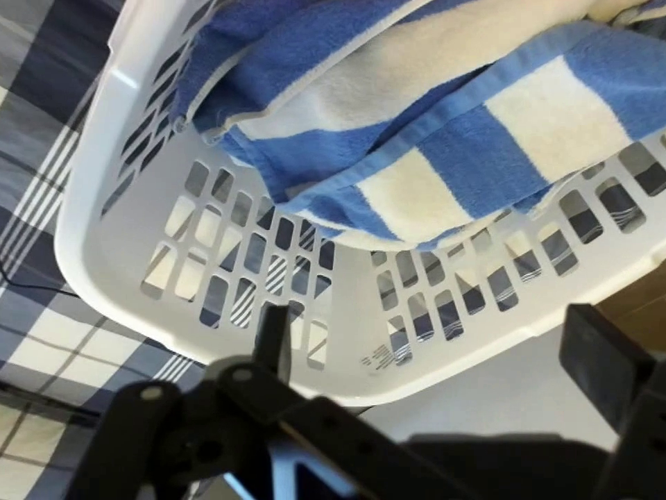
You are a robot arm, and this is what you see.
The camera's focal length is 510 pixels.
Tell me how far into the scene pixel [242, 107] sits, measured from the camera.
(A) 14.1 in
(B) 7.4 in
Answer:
(A) 14.1 in
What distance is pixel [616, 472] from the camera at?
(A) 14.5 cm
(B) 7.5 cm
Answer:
(B) 7.5 cm
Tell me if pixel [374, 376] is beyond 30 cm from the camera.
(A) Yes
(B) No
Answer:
(A) Yes
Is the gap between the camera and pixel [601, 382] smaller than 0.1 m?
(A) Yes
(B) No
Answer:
(B) No
